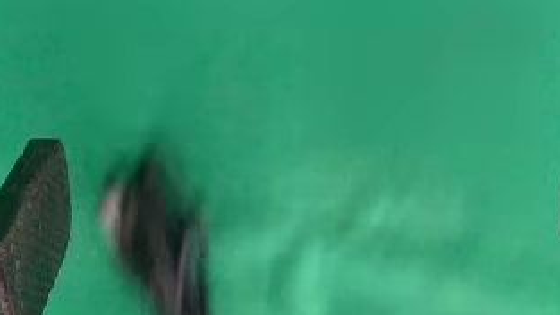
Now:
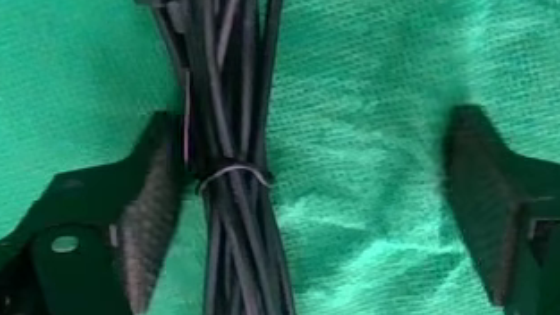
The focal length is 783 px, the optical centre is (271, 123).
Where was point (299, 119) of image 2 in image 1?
[227, 310]
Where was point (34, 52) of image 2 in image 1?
[69, 304]
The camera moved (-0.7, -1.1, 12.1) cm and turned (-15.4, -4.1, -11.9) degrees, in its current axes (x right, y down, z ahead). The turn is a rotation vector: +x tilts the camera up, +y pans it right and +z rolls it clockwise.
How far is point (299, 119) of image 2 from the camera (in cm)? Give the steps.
Same point in image 1: (227, 310)
Lens distortion: small
Corrected for the turn = (227, 310) rotated by (15.4, 4.1, 11.9) degrees = (268, 90)
Shift in x = 268 − 299 = -31 px
Pixels from centre = 268 − 271 = -3 px
Depth = (focal length × move right − pixels from centre × move ahead) ÷ shift = (783 × (-0.7) − (-3) × 12.1) ÷ (-31) = (-548.1 − (-36.3)) ÷ (-31) = -511.8 ÷ (-31) = 16.5 cm
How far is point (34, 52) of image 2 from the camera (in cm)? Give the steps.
Same point in image 1: (69, 304)
Lens distortion: small
Corrected for the turn = (69, 304) rotated by (15.4, 4.1, 11.9) degrees = (121, 53)
Shift in x = 121 − 34 = 87 px
Pixels from centre = 121 − 271 = -150 px
Depth = (focal length × move right − pixels from centre × move ahead) ÷ shift = (783 × (-0.7) − (-150) × 12.1) ÷ 87 = (-548.1 − (-1815)) ÷ 87 = 1266.9 ÷ 87 = 14.6 cm
